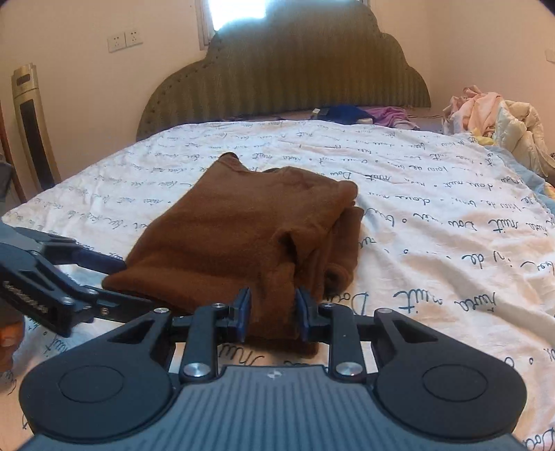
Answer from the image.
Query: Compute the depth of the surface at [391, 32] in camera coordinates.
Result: 129.7 centimeters
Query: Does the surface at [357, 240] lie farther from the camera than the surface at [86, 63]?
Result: No
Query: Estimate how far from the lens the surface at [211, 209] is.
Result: 23.7 centimeters
